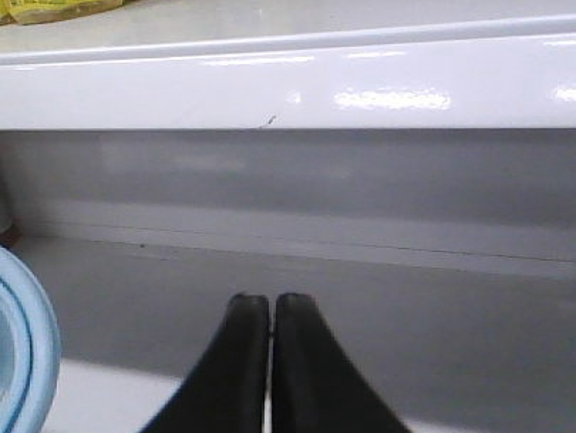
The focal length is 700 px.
Query: What's the range from the camera to the point at 70,173 (cm)? Just the number.
Result: 82.0
Query: Estimate how far the point at 379,336 lies from the point at 518,192 in the physical scene. Report lengths in cm. Just the number.
Result: 17.2
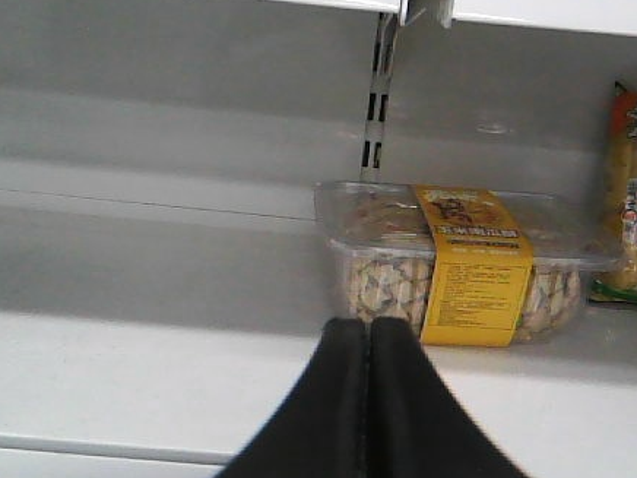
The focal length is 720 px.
Query: What's the range from the camera to the point at 523,322 (cm)? Just the number.
Result: 58.2
Query: Estimate how far the point at 368,345 lies from the point at 101,414 in the physical scene. Report lengths in cm. Just the number.
Result: 42.0
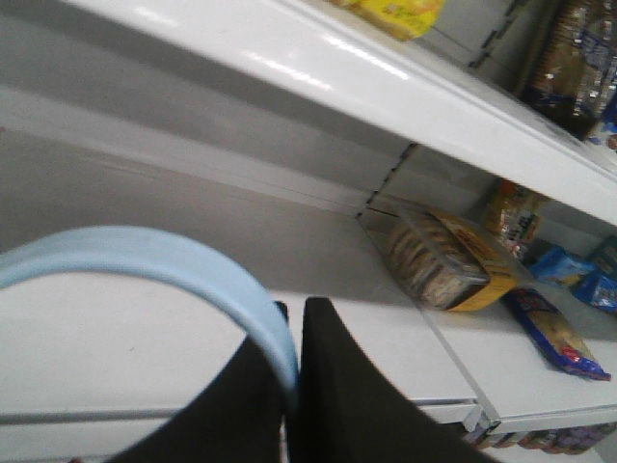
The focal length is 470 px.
Query: What's the range from the camera to the point at 215,326 (cm)? Just the number.
Result: 43.6
Query: Estimate how far the point at 554,52 lies from the point at 128,183 in the physical scene. Report lengths in cm. Just the number.
Result: 56.5
